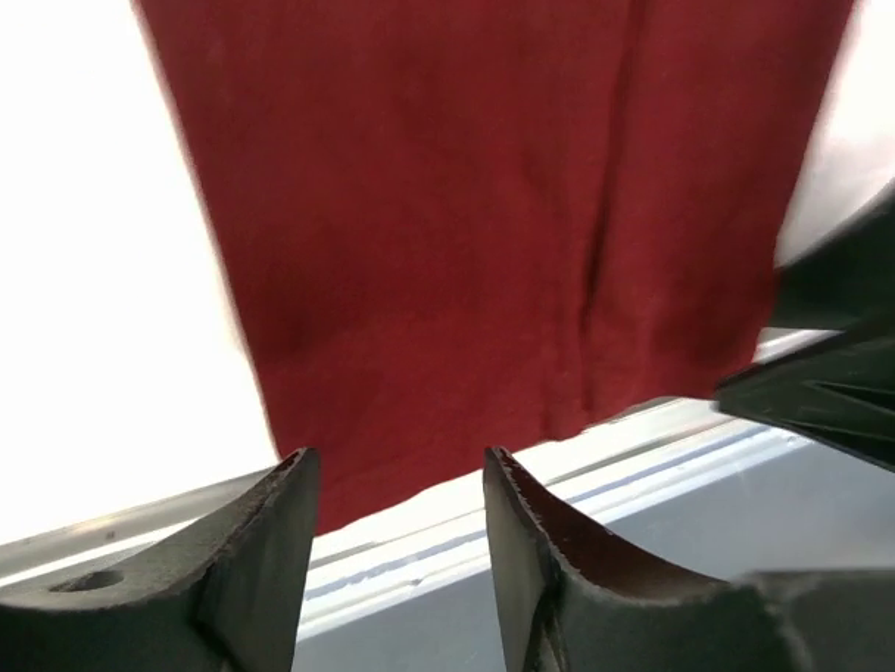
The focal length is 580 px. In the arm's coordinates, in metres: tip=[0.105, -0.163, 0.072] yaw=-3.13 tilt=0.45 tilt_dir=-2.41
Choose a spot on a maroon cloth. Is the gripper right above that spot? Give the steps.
Maroon cloth: pixel (498, 214)
Going straight down, the gripper lands at: (346, 342)
Error right in the picture: about 0.054 m
Error up in the picture: about 0.039 m
Picture right, in the arm's axes = (cos(yaw), sin(yaw)) = (cos(-3.13), sin(-3.13)) = (-1.000, -0.012)
Picture up, in the arm's axes = (-sin(yaw), cos(yaw)) = (0.012, -1.000)
Move = error right * picture right + error up * picture up = 0.054 * (-1.000, -0.012) + 0.039 * (0.012, -1.000) = (-0.054, -0.040) m
New position = tip + move = (0.105, -0.163) + (-0.054, -0.040) = (0.051, -0.203) m
Length of the move = sqrt((-0.054)^2 + (-0.040)^2) = 0.067 m
Lined up (within 0.02 m)? 0.067 >= 0.02, so no
